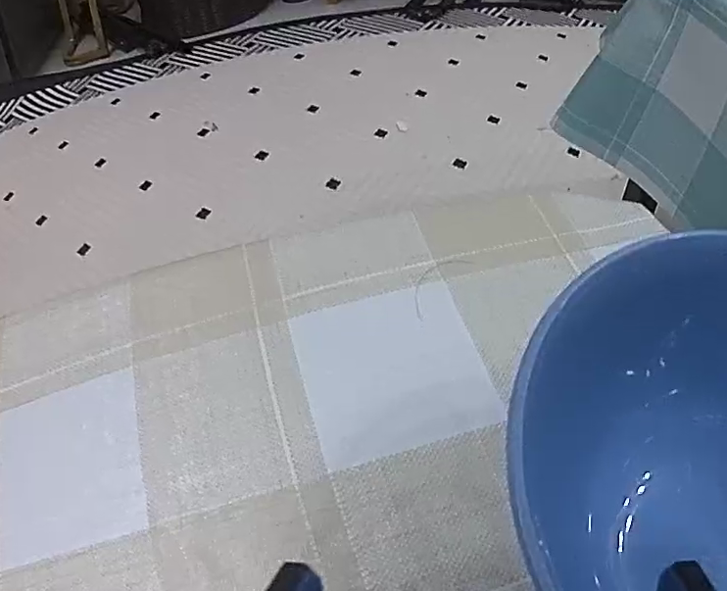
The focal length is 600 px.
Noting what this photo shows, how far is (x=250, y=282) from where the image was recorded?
0.924 ft

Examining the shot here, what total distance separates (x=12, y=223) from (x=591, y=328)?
1033 mm

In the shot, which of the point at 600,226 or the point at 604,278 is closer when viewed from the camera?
the point at 604,278

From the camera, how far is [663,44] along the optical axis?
1.358ft

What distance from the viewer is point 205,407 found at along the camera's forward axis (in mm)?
239

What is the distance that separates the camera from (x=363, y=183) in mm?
891

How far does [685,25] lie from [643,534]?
395 millimetres

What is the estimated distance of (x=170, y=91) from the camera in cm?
114.0

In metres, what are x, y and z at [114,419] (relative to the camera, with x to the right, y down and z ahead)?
(-0.108, 0.047, 0.239)

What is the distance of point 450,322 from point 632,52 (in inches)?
13.32

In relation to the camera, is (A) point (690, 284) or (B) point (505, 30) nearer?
(A) point (690, 284)

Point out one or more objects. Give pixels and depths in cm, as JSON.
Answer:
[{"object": "beige table", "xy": [107, 449], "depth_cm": 23.0}]

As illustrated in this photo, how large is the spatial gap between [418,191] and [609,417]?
2.385ft

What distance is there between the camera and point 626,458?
17.5 cm

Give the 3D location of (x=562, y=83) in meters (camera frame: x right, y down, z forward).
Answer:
(0.368, -0.432, 1.096)

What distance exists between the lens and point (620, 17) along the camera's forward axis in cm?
44.8

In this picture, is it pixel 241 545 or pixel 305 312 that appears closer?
pixel 241 545

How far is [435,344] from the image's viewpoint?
0.251 meters
